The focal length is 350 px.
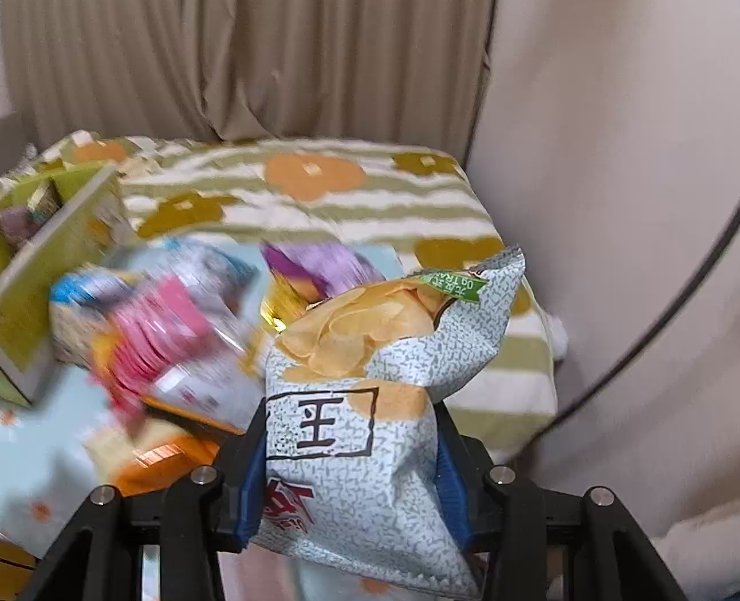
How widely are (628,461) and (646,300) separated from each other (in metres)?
0.305

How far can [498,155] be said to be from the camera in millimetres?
1095

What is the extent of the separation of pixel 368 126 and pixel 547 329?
1.103m

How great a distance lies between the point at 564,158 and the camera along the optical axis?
735 mm

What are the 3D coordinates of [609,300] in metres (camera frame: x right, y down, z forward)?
(0.494, -0.006, 0.602)

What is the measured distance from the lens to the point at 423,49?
1.101 meters

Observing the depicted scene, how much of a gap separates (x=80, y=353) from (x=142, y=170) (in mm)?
996

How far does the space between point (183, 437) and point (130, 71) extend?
5.187 feet

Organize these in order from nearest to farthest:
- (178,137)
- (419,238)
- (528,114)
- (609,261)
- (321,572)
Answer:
(321,572) < (609,261) < (419,238) < (528,114) < (178,137)

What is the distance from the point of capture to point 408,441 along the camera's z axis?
0.078 metres

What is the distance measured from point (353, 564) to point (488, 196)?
1268mm

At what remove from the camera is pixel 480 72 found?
108.9cm

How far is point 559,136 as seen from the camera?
2.432ft

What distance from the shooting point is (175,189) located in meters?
0.885

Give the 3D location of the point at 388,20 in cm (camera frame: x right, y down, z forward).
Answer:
(8.9, -105.8, 101.0)

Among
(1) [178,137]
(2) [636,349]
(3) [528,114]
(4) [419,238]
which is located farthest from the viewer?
(1) [178,137]

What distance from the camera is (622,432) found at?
52.1cm

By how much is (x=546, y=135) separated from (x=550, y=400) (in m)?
0.690

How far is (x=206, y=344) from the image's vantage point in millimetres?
225

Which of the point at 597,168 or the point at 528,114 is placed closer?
the point at 597,168

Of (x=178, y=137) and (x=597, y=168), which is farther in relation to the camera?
(x=178, y=137)

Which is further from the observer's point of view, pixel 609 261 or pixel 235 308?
pixel 609 261

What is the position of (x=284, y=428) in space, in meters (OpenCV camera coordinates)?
(-0.022, 0.034, 0.086)
